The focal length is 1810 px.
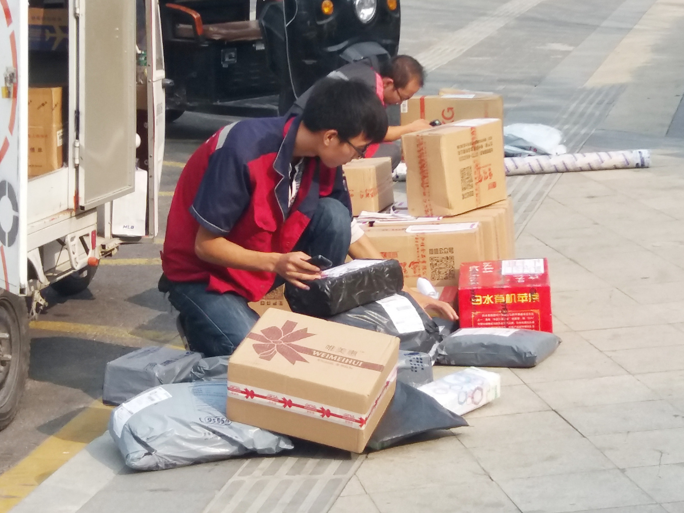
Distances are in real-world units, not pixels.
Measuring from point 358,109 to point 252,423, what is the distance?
1.20m

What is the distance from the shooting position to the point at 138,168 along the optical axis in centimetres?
962

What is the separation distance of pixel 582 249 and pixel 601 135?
260 inches

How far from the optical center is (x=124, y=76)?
8562mm

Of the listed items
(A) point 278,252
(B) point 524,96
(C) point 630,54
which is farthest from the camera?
(C) point 630,54

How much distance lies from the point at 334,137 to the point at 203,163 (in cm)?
75

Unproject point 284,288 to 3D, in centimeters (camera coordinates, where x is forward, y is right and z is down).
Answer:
(829, -26, 15)

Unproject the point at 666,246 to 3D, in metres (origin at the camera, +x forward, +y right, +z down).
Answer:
(11.16, 1.99, -0.06)

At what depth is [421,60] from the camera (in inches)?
1050

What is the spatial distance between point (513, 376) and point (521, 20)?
2652cm

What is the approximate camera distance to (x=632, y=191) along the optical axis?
541 inches

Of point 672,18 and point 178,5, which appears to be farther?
point 672,18

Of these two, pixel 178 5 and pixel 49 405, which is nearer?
pixel 49 405

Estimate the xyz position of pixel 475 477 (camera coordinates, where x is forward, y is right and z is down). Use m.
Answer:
(6.08, 0.45, 0.74)

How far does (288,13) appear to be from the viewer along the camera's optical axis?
1475 centimetres

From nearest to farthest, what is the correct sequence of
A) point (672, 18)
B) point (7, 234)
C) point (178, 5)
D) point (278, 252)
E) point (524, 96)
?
point (7, 234) → point (278, 252) → point (178, 5) → point (524, 96) → point (672, 18)

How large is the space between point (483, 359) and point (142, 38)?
3256 mm

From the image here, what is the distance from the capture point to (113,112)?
28.1ft

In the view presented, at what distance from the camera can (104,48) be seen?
833 cm

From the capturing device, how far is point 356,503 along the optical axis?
5.80m

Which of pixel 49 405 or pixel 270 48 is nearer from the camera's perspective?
pixel 49 405

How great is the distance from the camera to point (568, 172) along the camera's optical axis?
1509cm

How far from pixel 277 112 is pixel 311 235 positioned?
1016 centimetres
